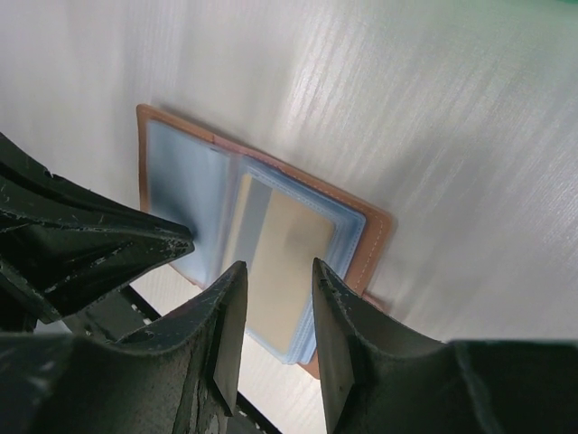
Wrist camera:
<question>Can you tell how far the surface at (228, 228) is from the camera?
A: 0.091 metres
B: 0.062 metres
C: 0.192 metres
D: 0.132 metres</question>
<answer>C</answer>
<question>How far is the surface at (356, 379) from where the picture was taken?
A: 0.117 metres
B: 0.061 metres
C: 0.032 metres
D: 0.017 metres</question>
<answer>B</answer>
<question>Depth of the surface at (136, 101) minus depth of the surface at (523, 69)?
A: 0.111 metres
B: 0.066 metres
C: 0.188 metres</question>
<answer>A</answer>
<question>I need to know which of the surface at (172, 80) and the surface at (326, 35) is farther from the camera.
A: the surface at (326, 35)
B: the surface at (172, 80)</question>
<answer>B</answer>
<question>How far is the surface at (251, 344) from where the picture was taken?
A: 0.106 metres
B: 0.072 metres
C: 0.225 metres
D: 0.154 metres</question>
<answer>C</answer>
<question>Length of the straight line joining the surface at (172, 80) and the surface at (251, 344)?
A: 0.322 metres
B: 0.086 metres
C: 0.166 metres</question>
<answer>C</answer>
